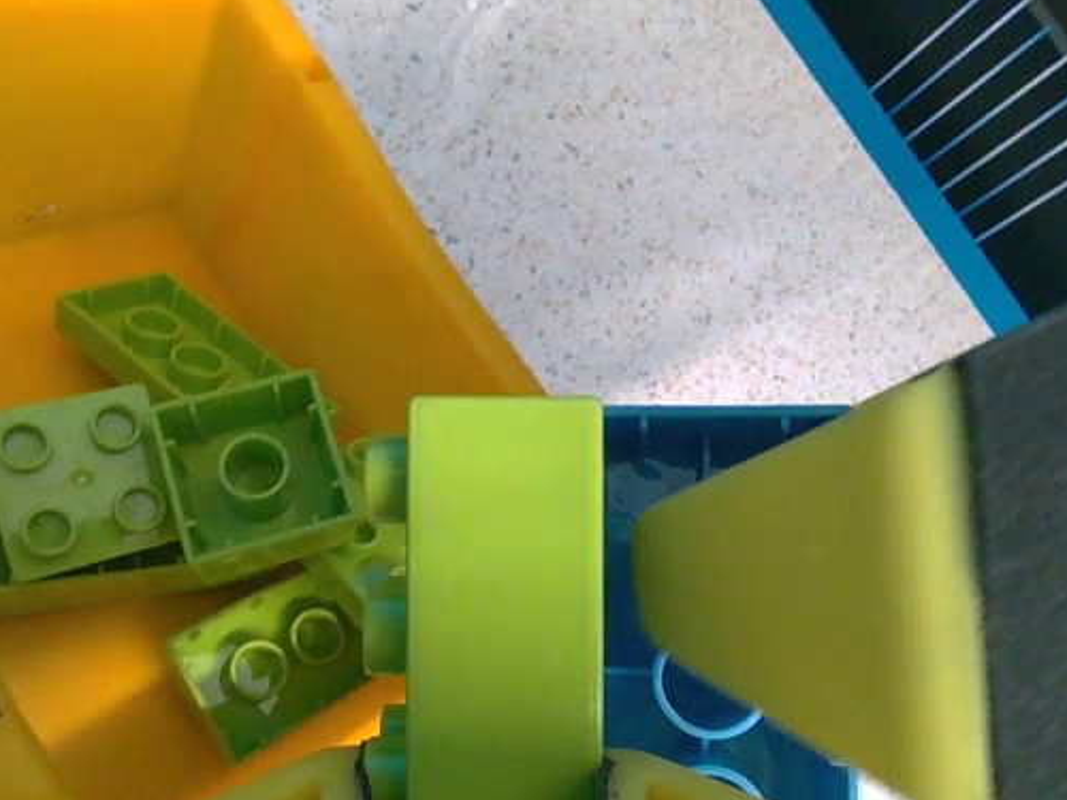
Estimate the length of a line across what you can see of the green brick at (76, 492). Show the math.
Actual span ≈ 3.2 cm
Endpoints: (57, 399), (91, 562)
Span in pixels = √((91 - 57)² + (562 - 399)²) = 167 px
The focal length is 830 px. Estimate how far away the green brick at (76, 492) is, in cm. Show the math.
Depth = focal length × actual span / span in pixels = 830 × 3.2 / 167 = 15.9 cm
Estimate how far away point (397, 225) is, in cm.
17.4
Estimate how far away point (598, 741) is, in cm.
7.8
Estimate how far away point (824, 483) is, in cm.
7.0
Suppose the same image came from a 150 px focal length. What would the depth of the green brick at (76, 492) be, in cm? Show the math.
Depth = focal length × actual span / span in pixels = 150 × 3.2 / 167 = 2.9 cm
